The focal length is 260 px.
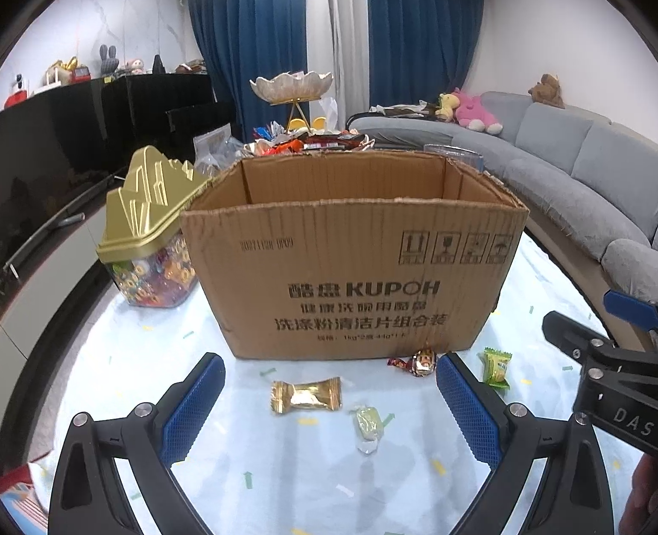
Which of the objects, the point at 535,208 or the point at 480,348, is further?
the point at 535,208

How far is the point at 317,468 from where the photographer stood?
5.95 inches

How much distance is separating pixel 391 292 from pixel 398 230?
4.7 cm

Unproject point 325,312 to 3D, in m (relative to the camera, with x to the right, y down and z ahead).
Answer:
(-0.003, 0.032, 0.186)

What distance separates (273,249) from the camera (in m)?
0.154

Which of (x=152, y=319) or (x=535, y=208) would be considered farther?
(x=535, y=208)

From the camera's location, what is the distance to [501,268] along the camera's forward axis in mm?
160

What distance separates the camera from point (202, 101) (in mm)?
2023

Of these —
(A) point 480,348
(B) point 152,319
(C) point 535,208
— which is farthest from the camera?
(C) point 535,208

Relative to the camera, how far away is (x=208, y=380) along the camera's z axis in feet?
0.290

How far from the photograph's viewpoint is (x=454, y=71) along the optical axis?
1896mm

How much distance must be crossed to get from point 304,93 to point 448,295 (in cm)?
52.1

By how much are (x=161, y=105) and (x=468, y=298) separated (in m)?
2.272

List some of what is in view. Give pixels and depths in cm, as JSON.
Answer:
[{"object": "pale green candy", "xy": [366, 424], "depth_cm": 17.2}, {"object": "open cardboard box", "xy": [355, 268], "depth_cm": 16.2}, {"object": "worktop", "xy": [256, 469], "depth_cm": 14.9}, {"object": "red-wrapped candy", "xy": [419, 363], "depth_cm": 20.6}, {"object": "gold-lidded candy jar", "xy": [151, 242], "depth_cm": 23.8}, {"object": "gold-wrapped candy", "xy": [306, 395], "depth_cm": 19.5}]

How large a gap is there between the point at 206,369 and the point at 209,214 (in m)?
0.090

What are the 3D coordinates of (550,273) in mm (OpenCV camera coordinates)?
(347, 4, 304)

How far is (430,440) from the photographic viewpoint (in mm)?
161

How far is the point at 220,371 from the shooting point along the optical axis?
0.100 meters
